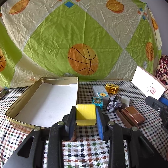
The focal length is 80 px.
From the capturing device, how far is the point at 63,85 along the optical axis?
0.386 meters

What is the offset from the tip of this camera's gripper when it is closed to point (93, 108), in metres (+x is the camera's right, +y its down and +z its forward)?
(0.011, -0.007, -0.020)

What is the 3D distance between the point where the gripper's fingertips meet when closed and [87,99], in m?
0.170

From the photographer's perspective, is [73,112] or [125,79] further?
[125,79]

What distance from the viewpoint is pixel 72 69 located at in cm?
37.0

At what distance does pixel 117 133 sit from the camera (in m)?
0.058

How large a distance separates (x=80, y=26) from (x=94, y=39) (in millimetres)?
96

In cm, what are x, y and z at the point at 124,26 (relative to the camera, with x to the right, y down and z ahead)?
(23.5, -34.8, 32.8)

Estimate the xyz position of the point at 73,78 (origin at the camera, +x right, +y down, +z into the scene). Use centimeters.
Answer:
(-4.8, -2.4, 37.2)

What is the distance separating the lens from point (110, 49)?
1.218 ft

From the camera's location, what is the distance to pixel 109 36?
1.121 ft

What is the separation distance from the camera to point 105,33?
0.332 meters

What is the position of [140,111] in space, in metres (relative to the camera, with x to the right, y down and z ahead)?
(0.204, 0.099, 0.220)

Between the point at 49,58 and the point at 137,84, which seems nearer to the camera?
the point at 137,84

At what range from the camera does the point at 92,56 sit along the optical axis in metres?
0.369

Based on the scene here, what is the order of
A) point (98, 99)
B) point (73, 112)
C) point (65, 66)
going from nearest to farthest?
point (73, 112)
point (98, 99)
point (65, 66)

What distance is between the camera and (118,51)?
38.4 centimetres

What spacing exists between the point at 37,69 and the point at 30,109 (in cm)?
22.6

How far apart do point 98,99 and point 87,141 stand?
13.5 centimetres

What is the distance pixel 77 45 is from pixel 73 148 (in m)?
0.373

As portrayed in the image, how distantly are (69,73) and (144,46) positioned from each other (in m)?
0.569

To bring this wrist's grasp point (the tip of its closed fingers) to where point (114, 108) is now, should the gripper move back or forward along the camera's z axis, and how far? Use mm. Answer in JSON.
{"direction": "forward", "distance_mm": 90}

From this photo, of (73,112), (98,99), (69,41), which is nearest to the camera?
(73,112)

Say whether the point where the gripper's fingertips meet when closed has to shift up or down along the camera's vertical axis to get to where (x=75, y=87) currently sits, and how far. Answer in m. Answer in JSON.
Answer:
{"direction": "up", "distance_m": 0.027}

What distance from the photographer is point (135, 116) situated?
0.182 m

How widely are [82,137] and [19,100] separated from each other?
223mm
